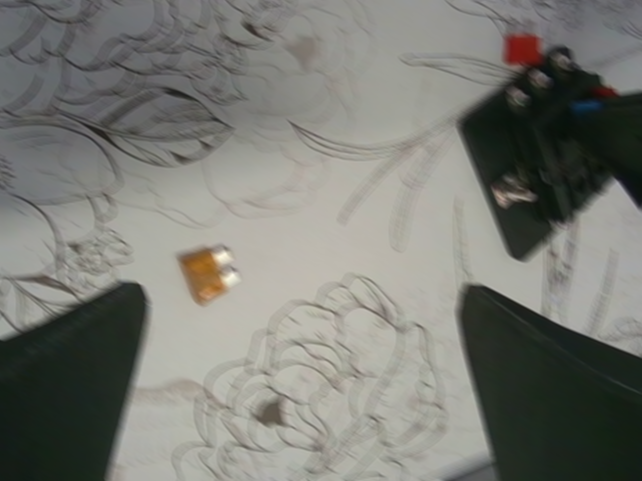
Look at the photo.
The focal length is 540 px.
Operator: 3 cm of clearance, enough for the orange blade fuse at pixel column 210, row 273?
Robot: yes
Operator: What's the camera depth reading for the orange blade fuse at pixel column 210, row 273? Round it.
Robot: Looks like 21 cm.
